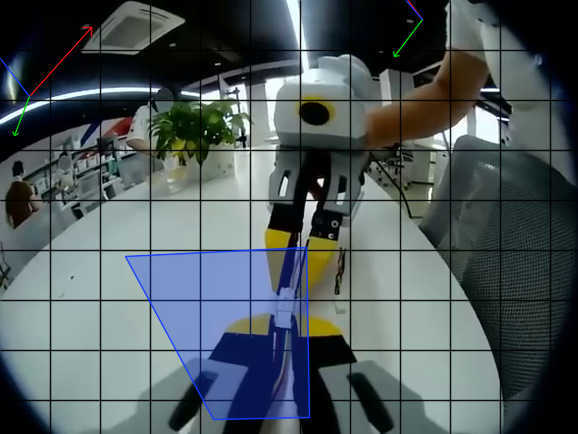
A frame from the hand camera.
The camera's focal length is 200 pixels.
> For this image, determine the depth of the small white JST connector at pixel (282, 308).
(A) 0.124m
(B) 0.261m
(A) 0.124m
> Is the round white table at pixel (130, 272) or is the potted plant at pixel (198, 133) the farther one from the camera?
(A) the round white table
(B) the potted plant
(B) the potted plant
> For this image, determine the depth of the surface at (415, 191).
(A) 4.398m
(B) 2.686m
(B) 2.686m
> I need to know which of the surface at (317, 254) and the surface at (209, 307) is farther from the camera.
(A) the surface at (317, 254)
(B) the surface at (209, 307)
(B) the surface at (209, 307)
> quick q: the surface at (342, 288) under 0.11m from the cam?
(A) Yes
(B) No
(B) No
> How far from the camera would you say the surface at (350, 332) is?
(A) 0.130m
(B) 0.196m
(A) 0.130m
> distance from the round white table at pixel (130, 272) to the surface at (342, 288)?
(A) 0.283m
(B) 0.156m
(A) 0.283m
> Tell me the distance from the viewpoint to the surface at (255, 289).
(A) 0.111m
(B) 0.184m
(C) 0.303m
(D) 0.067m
(B) 0.184m
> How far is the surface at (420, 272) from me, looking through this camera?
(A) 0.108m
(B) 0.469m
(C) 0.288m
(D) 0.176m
(D) 0.176m
